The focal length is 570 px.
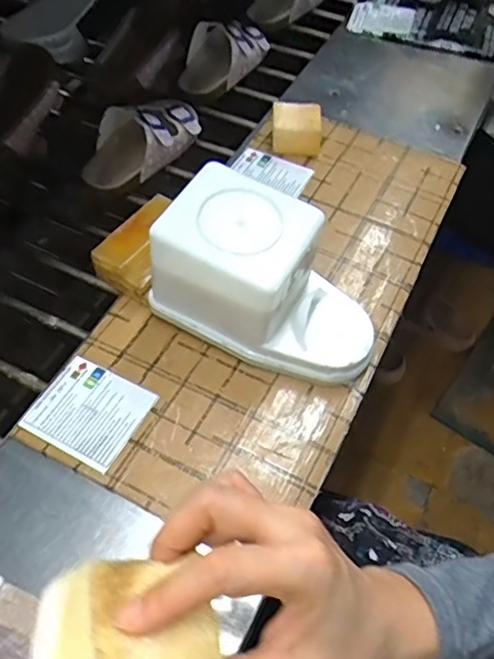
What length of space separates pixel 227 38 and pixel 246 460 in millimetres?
612

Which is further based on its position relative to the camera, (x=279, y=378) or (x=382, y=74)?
(x=382, y=74)

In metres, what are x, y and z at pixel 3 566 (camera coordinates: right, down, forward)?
(-0.170, 0.166, 0.396)

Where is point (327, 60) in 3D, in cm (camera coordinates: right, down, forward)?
(11.2, -37.3, 80.1)

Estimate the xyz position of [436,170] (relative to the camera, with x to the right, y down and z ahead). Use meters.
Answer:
(0.214, -0.179, 0.652)

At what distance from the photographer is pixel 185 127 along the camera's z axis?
28.35 inches

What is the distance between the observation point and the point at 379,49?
2.654 ft

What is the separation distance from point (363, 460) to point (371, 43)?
0.83 m

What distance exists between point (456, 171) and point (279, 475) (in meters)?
0.42

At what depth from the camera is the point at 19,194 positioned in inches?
29.26

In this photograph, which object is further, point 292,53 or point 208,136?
point 292,53

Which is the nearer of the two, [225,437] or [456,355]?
[225,437]

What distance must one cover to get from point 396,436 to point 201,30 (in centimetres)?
90.7

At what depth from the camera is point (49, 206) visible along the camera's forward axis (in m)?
0.77

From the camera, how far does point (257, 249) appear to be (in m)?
0.42

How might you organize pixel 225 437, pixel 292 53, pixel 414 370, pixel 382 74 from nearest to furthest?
pixel 225 437 → pixel 382 74 → pixel 292 53 → pixel 414 370

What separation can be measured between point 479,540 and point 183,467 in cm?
95.6

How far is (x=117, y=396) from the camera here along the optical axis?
0.47 meters

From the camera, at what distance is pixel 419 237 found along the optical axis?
59.1 centimetres

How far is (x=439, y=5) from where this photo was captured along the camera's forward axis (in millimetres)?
863

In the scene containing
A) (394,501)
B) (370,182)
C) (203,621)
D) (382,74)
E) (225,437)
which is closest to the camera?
(203,621)

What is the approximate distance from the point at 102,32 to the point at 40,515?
34.47 inches

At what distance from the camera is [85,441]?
0.45 meters
